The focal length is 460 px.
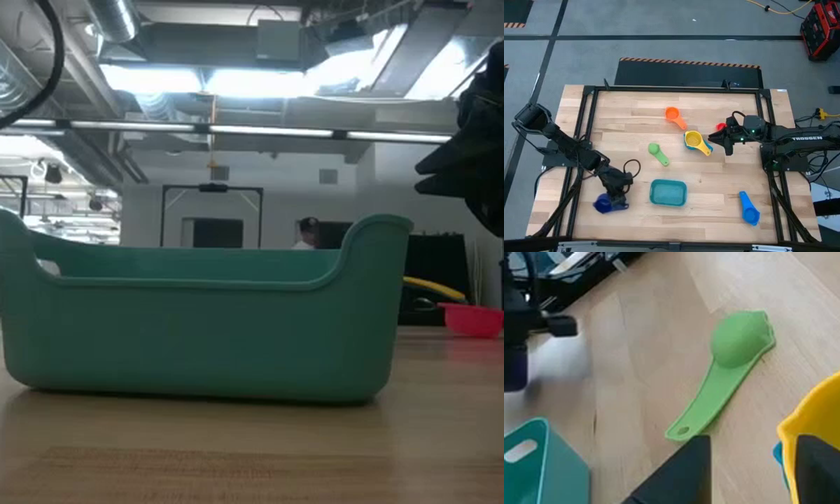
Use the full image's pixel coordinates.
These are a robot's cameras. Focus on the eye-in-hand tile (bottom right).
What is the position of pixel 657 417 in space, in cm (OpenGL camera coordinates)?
(-1.1, -3.3, -38.8)

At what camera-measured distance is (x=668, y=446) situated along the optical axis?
356 mm

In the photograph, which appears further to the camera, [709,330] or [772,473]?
[709,330]

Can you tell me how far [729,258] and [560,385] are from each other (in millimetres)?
233

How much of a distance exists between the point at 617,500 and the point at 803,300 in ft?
0.700

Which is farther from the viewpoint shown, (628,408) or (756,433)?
(628,408)

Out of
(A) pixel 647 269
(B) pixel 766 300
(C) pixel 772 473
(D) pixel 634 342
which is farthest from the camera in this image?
(A) pixel 647 269

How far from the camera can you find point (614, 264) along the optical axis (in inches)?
25.08

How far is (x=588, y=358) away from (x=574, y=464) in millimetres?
186

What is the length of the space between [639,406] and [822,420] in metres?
0.218

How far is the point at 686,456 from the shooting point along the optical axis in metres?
0.092

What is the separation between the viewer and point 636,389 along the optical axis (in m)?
0.433

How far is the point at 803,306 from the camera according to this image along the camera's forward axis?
1.185 ft

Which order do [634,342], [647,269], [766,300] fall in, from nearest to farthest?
[766,300], [634,342], [647,269]

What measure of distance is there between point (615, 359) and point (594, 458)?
126 mm

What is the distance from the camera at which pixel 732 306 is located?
0.423m

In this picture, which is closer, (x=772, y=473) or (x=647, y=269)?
(x=772, y=473)

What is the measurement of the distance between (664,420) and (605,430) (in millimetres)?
69

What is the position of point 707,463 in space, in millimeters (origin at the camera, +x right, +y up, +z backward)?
(7, -17, -91)

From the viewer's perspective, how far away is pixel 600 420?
1.433 feet

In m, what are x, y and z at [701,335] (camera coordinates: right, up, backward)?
(0.028, 0.039, -0.425)

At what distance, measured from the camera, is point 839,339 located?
0.315 metres

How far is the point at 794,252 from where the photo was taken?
0.416 m
